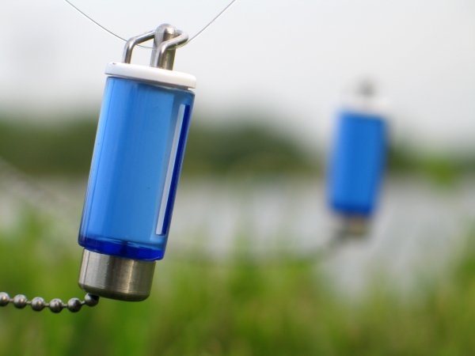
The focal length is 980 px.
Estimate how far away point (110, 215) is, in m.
0.173
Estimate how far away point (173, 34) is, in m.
0.181
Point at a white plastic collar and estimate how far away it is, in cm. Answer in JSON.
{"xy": [151, 74], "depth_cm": 17.2}
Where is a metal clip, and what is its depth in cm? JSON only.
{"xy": [160, 45], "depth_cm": 17.7}
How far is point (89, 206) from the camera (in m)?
0.176
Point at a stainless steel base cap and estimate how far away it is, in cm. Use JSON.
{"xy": [115, 277], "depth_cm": 17.7}
